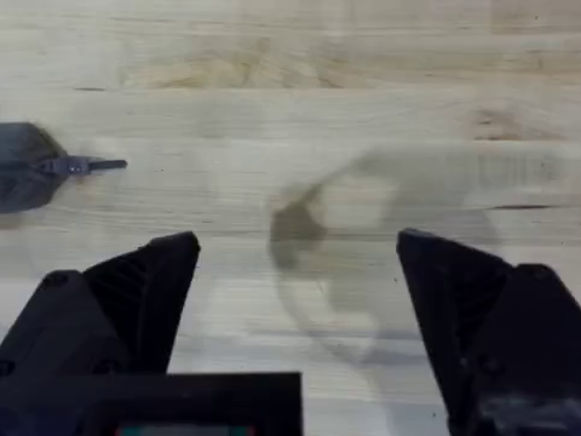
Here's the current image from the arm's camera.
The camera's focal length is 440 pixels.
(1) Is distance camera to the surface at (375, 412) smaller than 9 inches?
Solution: No
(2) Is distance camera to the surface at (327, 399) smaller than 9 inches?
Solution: No
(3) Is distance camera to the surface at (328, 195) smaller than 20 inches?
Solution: Yes
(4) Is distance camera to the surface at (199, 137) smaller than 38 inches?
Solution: Yes
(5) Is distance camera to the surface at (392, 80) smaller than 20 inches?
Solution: Yes
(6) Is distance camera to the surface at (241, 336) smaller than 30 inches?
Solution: Yes
